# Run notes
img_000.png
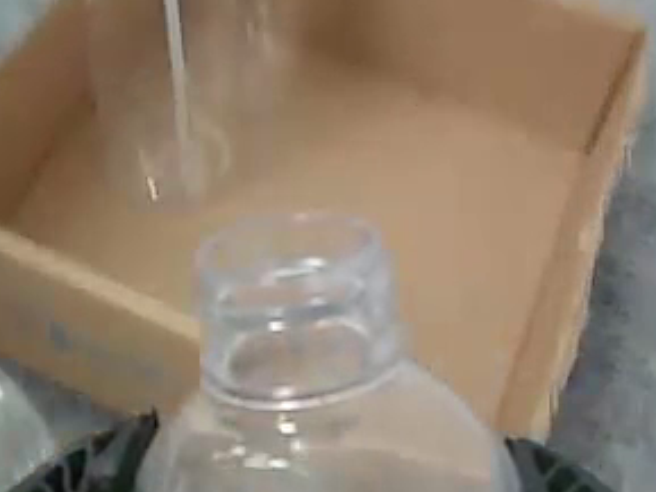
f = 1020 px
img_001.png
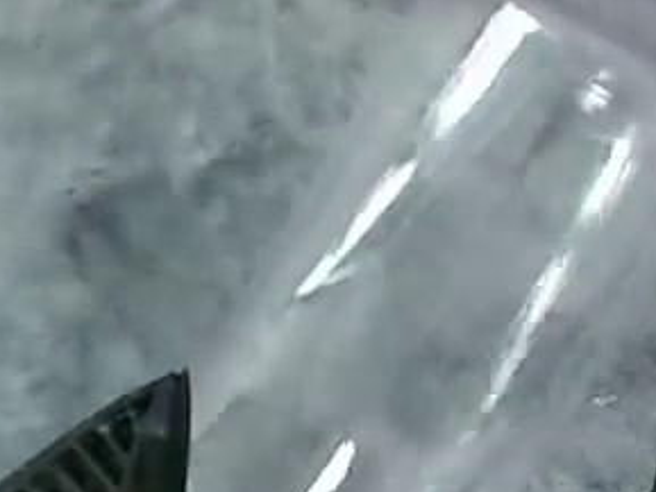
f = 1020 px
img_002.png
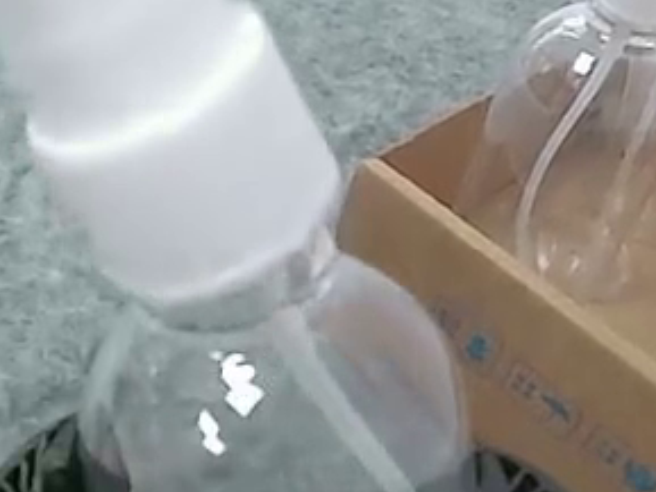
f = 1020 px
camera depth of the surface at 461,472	4.3 inches
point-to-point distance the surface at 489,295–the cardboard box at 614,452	1.8 inches
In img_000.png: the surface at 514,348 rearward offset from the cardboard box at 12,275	2.4 inches
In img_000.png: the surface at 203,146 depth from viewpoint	12.4 inches
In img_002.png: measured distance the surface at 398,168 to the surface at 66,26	8.2 inches
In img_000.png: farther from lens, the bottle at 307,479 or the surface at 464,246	the surface at 464,246
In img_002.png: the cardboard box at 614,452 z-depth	9.5 inches
